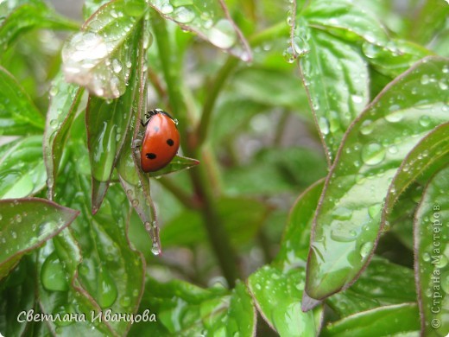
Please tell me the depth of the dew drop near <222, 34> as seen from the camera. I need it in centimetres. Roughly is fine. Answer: 8 cm from the camera.
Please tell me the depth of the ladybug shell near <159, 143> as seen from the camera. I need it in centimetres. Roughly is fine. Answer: 9 cm from the camera.
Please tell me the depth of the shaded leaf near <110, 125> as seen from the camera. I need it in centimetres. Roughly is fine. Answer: 8 cm from the camera.
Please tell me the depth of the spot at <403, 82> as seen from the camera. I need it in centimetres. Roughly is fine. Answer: 8 cm from the camera.
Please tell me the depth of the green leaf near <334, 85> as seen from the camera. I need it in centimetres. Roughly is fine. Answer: 9 cm from the camera.
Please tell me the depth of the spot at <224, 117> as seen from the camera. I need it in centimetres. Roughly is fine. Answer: 15 cm from the camera.
